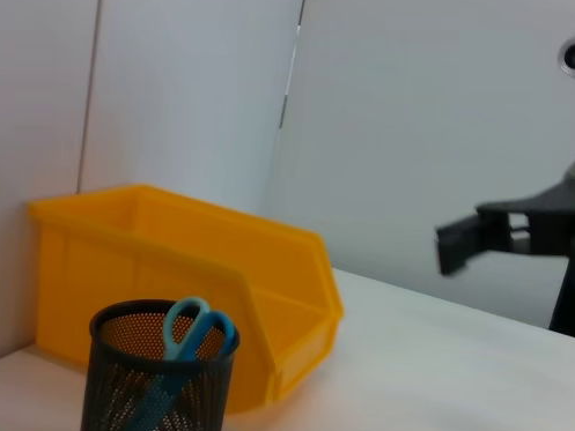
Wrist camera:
(1) How much distance separates the camera from the pen holder at (154, 417)? Tell me briefly.
Solution: About 36.9 cm.
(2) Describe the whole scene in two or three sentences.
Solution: A large yellow-orange bin sits on a white surface against pale walls. In front of it is a black mesh holder containing scissors with blue handles. A blurry dark object, probably part of the gripper, reaches in from the right.
(3) Is the separation between the bin at (208, 280) and the camera under 40 cm? (Y/N)
Solution: N
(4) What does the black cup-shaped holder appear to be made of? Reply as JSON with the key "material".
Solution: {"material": "metal mesh"}
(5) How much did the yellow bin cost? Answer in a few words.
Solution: Can't tell from the photo.
